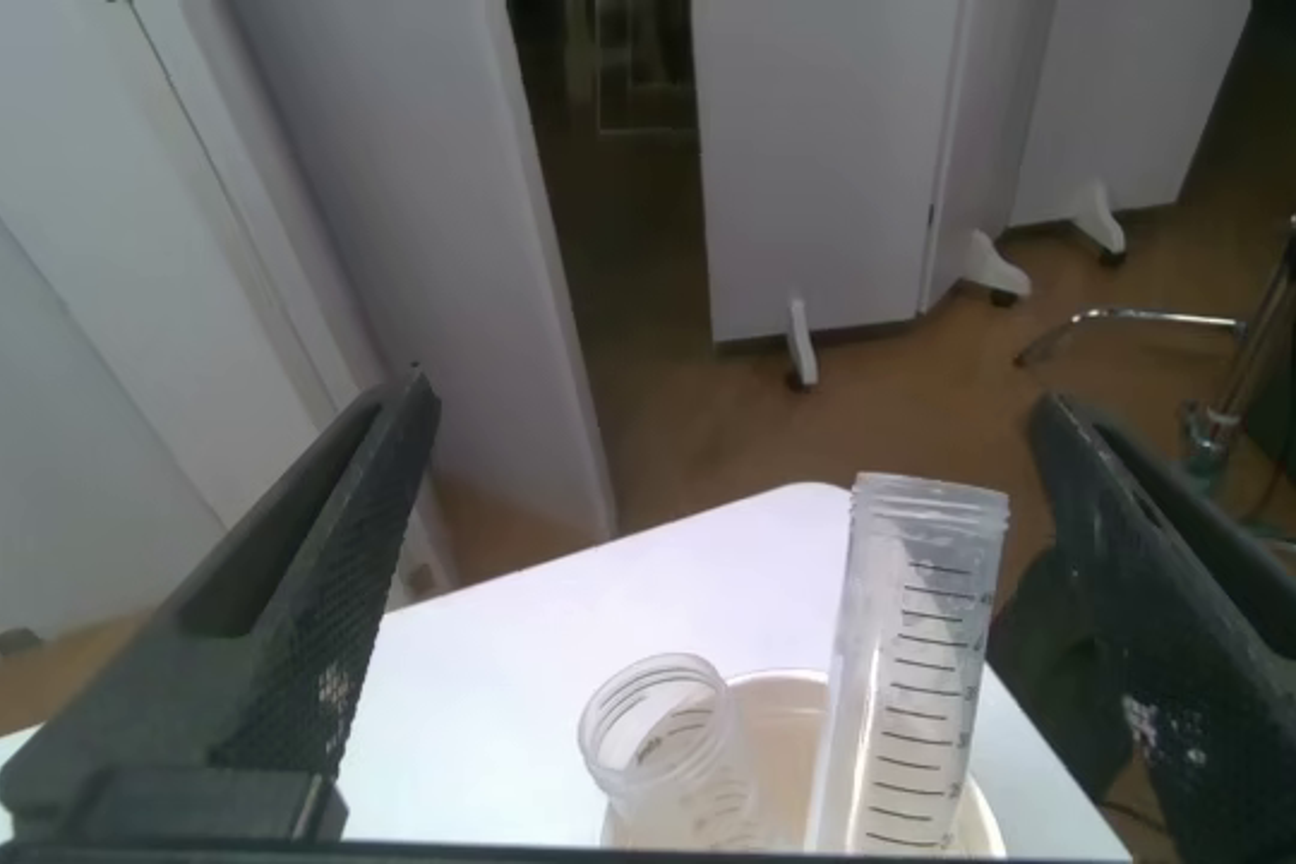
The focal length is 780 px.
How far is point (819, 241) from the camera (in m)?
1.374
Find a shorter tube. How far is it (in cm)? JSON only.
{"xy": [668, 750], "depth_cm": 16.0}
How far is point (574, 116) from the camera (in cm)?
241.5
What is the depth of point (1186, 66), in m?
1.520
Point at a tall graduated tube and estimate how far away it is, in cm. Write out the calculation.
Location: (925, 685)
Opposite edges: (834, 660), (979, 680)
Size in pixels = sqrt((979 - 834)**2 + (680 - 660)**2) = 146 px
Actual size ~ 2.7 cm
Distance = focal length * actual size / size in pixels = 780 * 2.7 / 146 = 14.4 cm
